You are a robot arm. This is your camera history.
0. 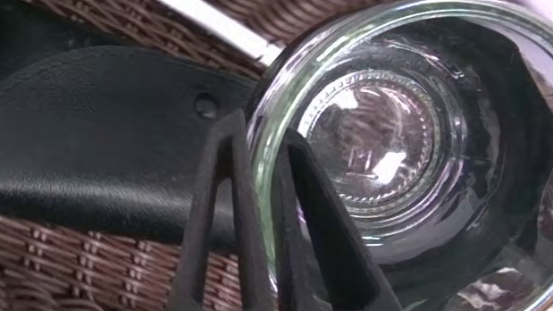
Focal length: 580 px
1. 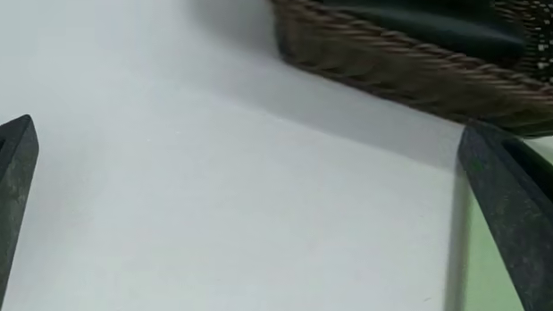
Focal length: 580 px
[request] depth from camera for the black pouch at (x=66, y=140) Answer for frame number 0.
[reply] Maybe 17.1 cm.
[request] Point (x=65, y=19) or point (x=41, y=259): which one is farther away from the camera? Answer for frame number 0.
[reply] Point (x=41, y=259), I'd say.
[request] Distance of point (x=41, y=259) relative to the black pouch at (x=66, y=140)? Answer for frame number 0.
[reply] It's about 6.3 cm.
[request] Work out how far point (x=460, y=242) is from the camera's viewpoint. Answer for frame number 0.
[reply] Close to 19.3 cm.
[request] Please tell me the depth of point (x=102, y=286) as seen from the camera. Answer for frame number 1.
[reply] Depth: 36.3 cm.
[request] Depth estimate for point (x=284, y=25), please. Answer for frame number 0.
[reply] Around 23.5 cm.
